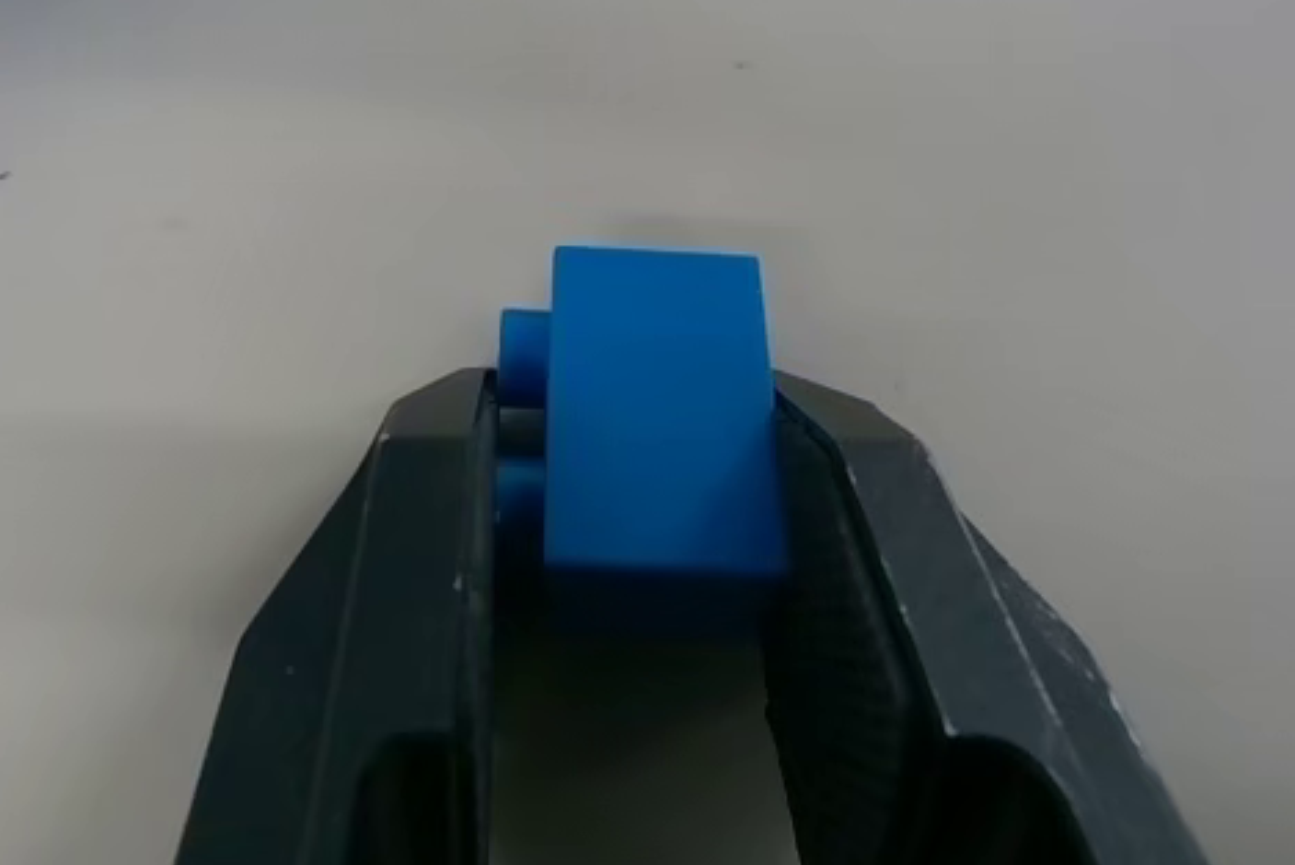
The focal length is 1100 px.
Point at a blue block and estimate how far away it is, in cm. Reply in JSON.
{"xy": [661, 413], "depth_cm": 8.3}
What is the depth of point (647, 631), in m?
0.084
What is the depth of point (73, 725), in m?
0.091
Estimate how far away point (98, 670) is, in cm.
9.4
